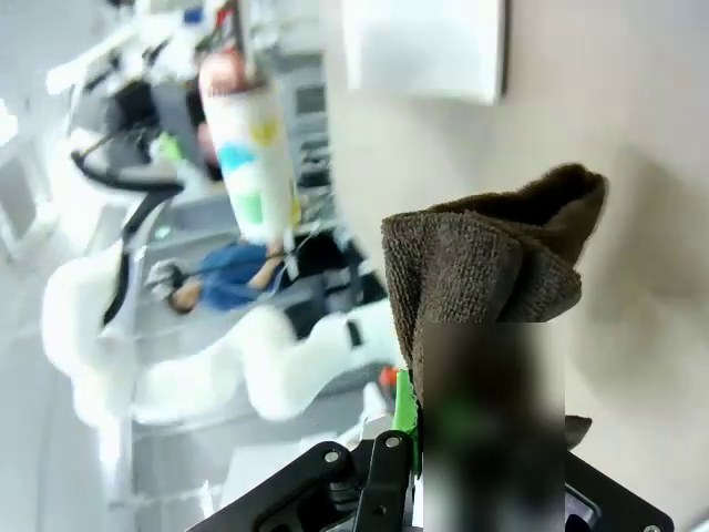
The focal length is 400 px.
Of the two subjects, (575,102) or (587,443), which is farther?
(587,443)

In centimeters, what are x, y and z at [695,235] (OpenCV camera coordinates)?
(17.0, -2.1, 14.5)

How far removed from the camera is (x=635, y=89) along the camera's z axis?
0.508 ft

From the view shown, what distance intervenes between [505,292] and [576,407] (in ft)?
0.683

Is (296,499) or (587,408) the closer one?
(296,499)

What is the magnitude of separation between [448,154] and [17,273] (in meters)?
2.602

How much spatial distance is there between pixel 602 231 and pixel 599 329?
0.065 metres

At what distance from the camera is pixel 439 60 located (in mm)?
238

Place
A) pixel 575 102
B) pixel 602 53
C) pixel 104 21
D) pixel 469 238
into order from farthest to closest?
pixel 104 21, pixel 575 102, pixel 602 53, pixel 469 238

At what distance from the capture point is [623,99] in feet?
0.542

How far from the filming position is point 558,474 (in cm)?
7.8

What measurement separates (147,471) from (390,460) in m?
2.754

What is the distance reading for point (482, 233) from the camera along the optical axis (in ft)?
0.376

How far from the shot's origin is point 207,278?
2.057 m

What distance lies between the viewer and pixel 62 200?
2.631 m

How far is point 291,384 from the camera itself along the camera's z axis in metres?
0.667

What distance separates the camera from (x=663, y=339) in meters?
0.176

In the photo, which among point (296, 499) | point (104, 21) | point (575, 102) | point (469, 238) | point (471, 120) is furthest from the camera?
point (104, 21)

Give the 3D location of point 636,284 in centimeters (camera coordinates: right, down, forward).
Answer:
(16.4, 0.3, 19.0)

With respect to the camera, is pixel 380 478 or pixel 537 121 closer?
pixel 380 478

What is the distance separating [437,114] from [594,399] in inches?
10.97

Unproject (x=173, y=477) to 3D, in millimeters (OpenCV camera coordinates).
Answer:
(-1107, 1255, 2180)

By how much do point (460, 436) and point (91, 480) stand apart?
293.7 cm
